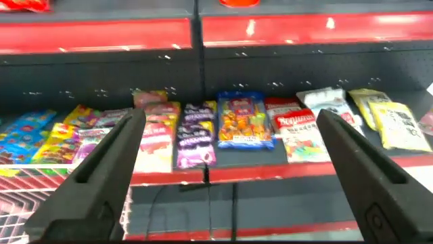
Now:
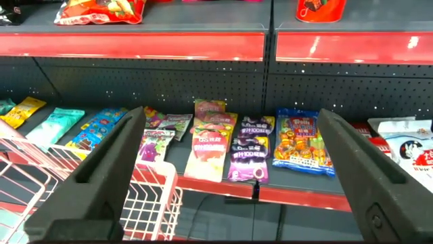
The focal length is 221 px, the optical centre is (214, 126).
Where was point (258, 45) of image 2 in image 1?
[184, 31]
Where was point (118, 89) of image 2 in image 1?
[39, 89]
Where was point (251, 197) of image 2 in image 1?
[202, 181]
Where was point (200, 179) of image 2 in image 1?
[149, 173]
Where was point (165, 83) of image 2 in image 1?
[96, 78]
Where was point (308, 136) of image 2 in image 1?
[247, 115]
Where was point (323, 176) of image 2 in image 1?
[265, 150]
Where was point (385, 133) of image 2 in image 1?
[310, 104]
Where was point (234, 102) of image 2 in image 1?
[174, 90]
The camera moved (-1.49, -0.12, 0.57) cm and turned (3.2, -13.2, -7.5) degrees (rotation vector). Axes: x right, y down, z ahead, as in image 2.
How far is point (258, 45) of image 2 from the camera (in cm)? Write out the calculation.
Match in image 1: (184, 31)
Lens distortion: small
Corrected for the turn = (184, 31) rotated by (-3.2, 13.2, 7.5) degrees = (247, 45)
Shift in x = 247 - 258 = -11 px
Pixels from centre = 247 - 214 = 33 px
Depth = (focal length * move right - pixels from centre * move ahead) / shift = (221 * (-1.49) - 33 * 0.57) / (-11) = (-329.29 - 18.81) / (-11) = -348.1 / (-11) = 31.6 cm
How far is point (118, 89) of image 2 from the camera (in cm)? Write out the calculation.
Match in image 1: (39, 89)
Lens distortion: small
Corrected for the turn = (39, 89) rotated by (-3.2, 13.2, 7.5) degrees = (116, 89)
Shift in x = 116 - 118 = -2 px, too small to triangulate
Depth: about 83.7 cm
